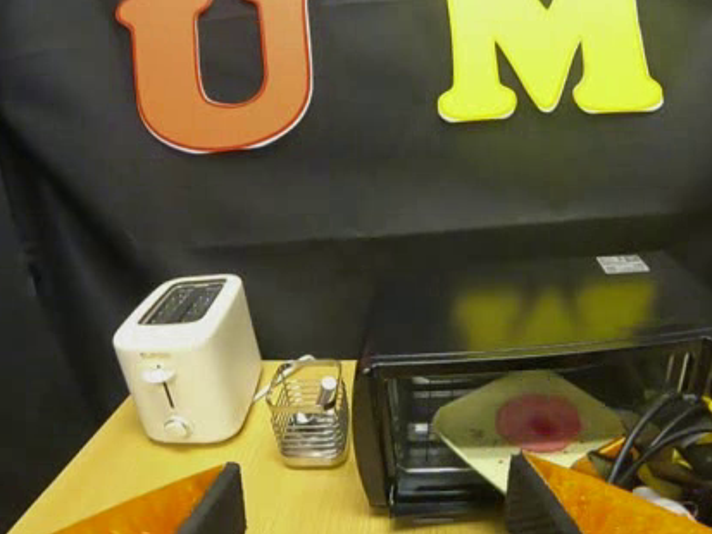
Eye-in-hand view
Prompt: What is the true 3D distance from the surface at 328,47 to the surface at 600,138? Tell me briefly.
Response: approx 38 centimetres

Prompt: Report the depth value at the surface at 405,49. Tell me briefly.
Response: Looks like 65 centimetres.

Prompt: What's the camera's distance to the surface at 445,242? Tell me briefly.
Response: Close to 72 centimetres.

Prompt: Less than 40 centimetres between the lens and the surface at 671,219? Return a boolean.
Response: false

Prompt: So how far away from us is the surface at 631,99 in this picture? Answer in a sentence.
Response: That's 64 centimetres.

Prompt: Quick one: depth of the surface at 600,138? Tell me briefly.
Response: Looks like 66 centimetres.

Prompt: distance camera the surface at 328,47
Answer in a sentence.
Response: The camera is 66 centimetres from the surface at 328,47.

